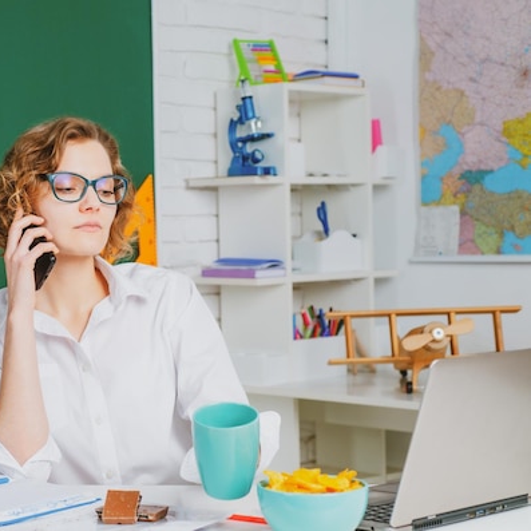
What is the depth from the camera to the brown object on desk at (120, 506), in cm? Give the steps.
Opposite edges: (102, 506), (139, 506)
Real size parallel to the image plane ≈ 5.0 cm
Size in the image = 139 − 102 = 37 px
Focal length ≈ 1160 px
Depth = focal length × real size ÷ size in the image = 1160 × 5.0 ÷ 37 = 156.8 cm
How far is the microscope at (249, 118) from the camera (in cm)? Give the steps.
Opposite edges: (244, 78), (243, 176)
Real size parallel to the image plane ≈ 28.8 cm
Size in the image = √((244 − 243)² + (176 − 78)²) = 98 px
Depth = focal length × real size ÷ size in the image = 1160 × 28.8 ÷ 98 = 340.9 cm
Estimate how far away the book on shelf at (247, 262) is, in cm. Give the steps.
Opposite edges: (214, 261), (282, 263)
Real size parallel to the image plane ≈ 20.2 cm
Size in the image = √((282 − 214)² + (263 − 261)²) = 68 px
Depth = focal length × real size ÷ size in the image = 1160 × 20.2 ÷ 68 = 344.6 cm
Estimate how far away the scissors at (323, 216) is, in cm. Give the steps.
Opposite edges: (321, 201), (326, 238)
Real size parallel to the image plane ≈ 11.8 cm
Size in the image = √((326 − 321)² + (238 − 201)²) = 37 px
Depth = focal length × real size ÷ size in the image = 1160 × 11.8 ÷ 37 = 369.9 cm
